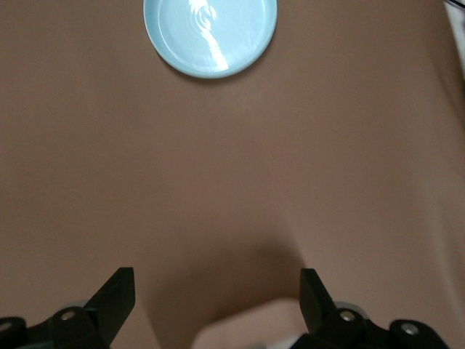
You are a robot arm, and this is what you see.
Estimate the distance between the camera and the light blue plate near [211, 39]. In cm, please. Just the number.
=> 40.4
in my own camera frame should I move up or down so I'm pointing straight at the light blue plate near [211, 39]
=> up
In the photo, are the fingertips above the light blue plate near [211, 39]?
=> no
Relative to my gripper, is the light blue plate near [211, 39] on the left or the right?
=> left
